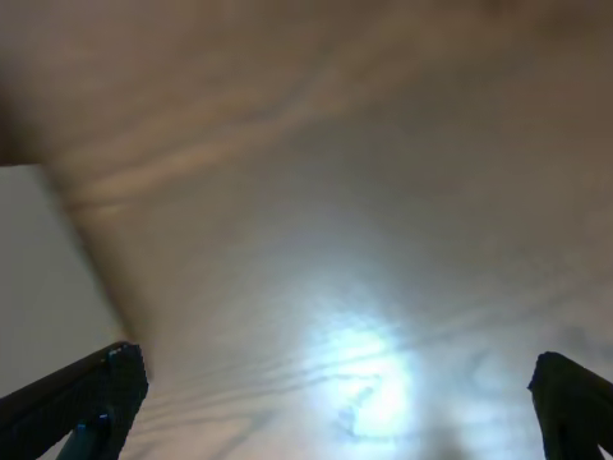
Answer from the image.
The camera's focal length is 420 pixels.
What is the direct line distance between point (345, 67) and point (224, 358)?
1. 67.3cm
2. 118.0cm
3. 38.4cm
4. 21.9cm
4
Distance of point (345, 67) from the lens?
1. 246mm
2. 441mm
1
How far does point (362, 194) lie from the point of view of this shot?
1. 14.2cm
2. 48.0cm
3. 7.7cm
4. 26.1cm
4
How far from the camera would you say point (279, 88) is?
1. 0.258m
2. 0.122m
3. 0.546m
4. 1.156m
1
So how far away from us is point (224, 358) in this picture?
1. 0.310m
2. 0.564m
1
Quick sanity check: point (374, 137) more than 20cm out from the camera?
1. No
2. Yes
2
